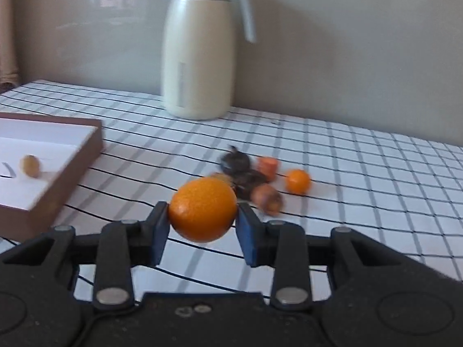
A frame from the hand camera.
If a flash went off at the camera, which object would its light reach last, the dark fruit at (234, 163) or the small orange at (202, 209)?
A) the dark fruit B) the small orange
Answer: A
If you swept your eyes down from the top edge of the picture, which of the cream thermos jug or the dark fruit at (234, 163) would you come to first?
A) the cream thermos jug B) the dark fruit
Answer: A
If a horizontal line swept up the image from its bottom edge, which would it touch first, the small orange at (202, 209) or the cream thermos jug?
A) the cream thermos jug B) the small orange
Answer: B
